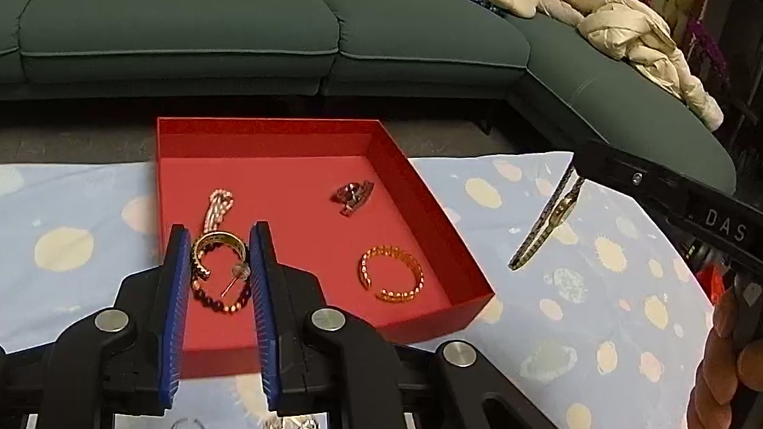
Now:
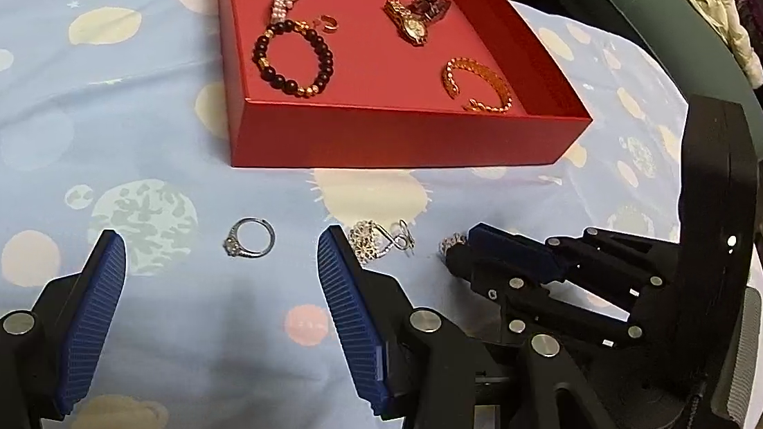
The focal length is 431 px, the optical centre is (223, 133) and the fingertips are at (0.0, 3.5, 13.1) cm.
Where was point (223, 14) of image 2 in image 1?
[161, 237]
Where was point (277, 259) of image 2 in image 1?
out of view
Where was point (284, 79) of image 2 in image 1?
[212, 300]
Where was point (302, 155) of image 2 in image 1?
[226, 366]
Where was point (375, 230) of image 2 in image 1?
[285, 421]
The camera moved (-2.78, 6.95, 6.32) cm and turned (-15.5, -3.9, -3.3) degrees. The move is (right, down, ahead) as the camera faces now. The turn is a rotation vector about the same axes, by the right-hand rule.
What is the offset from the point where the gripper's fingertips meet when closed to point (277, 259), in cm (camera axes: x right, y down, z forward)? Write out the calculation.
Match in image 1: out of view, so can't triangulate
Depth by eye ~ 18.9 cm
Right of the camera ~ 2.5 cm
Down from the camera ~ 5.8 cm
From the fingertips = (right, down, depth) - fingertips = (2.5, 5.8, 18.9) - (0.0, 3.5, 13.1) = (2.5, 2.3, 5.8) cm
Between the fingers? no
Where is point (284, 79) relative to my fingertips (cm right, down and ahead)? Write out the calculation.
Match in image 1: (212, 300)
Lens distortion: too large to triangulate
Depth by eye ~ 25.5 cm
Right of the camera = (x - centre x) * depth / focal length = (284 - 223) * 25.5 / 431 = 3.6 cm
Down from the camera = (y - centre y) * depth / focal length = (79 - 133) * 25.5 / 431 = -3.2 cm
From the fingertips = (right, down, depth) - fingertips = (3.6, -3.2, 25.5) - (0.0, 3.5, 13.1) = (3.6, -6.7, 12.4) cm
Between the fingers? no
